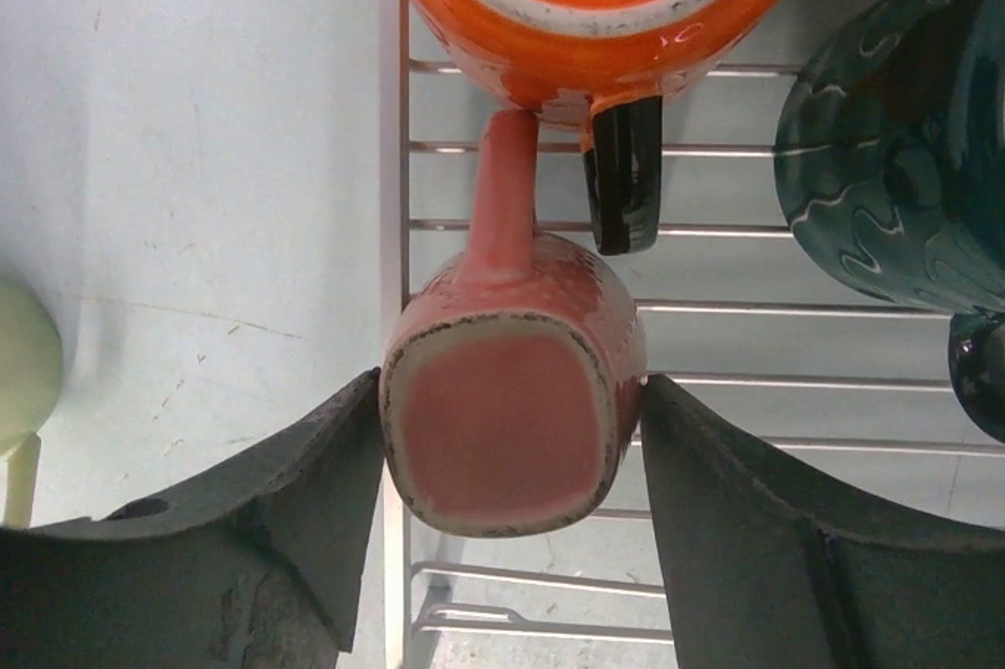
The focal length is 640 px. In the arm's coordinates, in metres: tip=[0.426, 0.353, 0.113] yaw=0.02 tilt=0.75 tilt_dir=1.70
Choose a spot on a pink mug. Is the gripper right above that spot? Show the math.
Pink mug: pixel (512, 374)
Going straight down, the gripper lands at: (513, 388)
Gap right in the picture ≈ 0.003 m
Gap up in the picture ≈ 0.012 m
Picture right, in the arm's axes = (cos(yaw), sin(yaw)) = (cos(0.02), sin(0.02)) = (1.000, 0.020)
Picture up, in the arm's axes = (-sin(yaw), cos(yaw)) = (-0.020, 1.000)
Move = gap right · picture right + gap up · picture up = 0.003 · (1.000, 0.020) + 0.012 · (-0.020, 1.000) = (0.003, 0.012) m
Goal = tip + move = (0.426, 0.353) + (0.003, 0.012) = (0.429, 0.365) m
Length of the move = √(0.003² + 0.012²) = 0.012 m
Lined up (within 0.02 m)? 0.012 < 0.02, so yes
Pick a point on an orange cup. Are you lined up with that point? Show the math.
Orange cup: pixel (581, 40)
Going straight down, the gripper lands at: (513, 388)
Gap right in the picture ≈ 0.015 m
Gap up in the picture ≈ 0.069 m
Picture right, in the arm's axes = (cos(yaw), sin(yaw)) = (cos(0.02), sin(0.02)) = (1.000, 0.020)
Picture up, in the arm's axes = (-sin(yaw), cos(yaw)) = (-0.020, 1.000)
Move = gap right · picture right + gap up · picture up = 0.015 · (1.000, 0.020) + 0.069 · (-0.020, 1.000) = (0.014, 0.069) m
Goal = tip + move = (0.426, 0.353) + (0.014, 0.069) = (0.440, 0.422) m
Length of the move = √(0.014² + 0.069²) = 0.070 m
Lined up (within 0.02 m)? 0.070 ≥ 0.02, so no
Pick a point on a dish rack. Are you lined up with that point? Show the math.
Dish rack: pixel (495, 603)
Going straight down, the gripper lands at: (513, 388)
Gap right in the picture ≈ -0.020 m
Gap up in the picture ≈ -0.124 m
Picture right, in the arm's axes = (cos(yaw), sin(yaw)) = (cos(0.02), sin(0.02)) = (1.000, 0.020)
Picture up, in the arm's axes = (-sin(yaw), cos(yaw)) = (-0.020, 1.000)
Move = gap right · picture right + gap up · picture up = -0.020 · (1.000, 0.020) + (-0.124) · (-0.020, 1.000) = (-0.018, -0.124) m
Goal = tip + move = (0.426, 0.353) + (-0.018, -0.124) = (0.408, 0.229) m
Length of the move = √((-0.018)² + (-0.124)²) = 0.125 m
Lined up (within 0.02 m)? 0.125 ≥ 0.02, so no
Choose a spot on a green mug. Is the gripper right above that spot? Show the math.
Green mug: pixel (958, 138)
Going straight down, the gripper lands at: (513, 388)
Gap right in the picture ≈ 0.081 m
Gap up in the picture ≈ 0.053 m
Picture right, in the arm's axes = (cos(yaw), sin(yaw)) = (cos(0.02), sin(0.02)) = (1.000, 0.020)
Picture up, in the arm's axes = (-sin(yaw), cos(yaw)) = (-0.020, 1.000)
Move = gap right · picture right + gap up · picture up = 0.081 · (1.000, 0.020) + 0.053 · (-0.020, 1.000) = (0.080, 0.055) m
Goal = tip + move = (0.426, 0.353) + (0.080, 0.055) = (0.506, 0.408) m
Length of the move = √(0.080² + 0.055²) = 0.097 m
Lined up (within 0.02 m)? 0.097 ≥ 0.02, so no
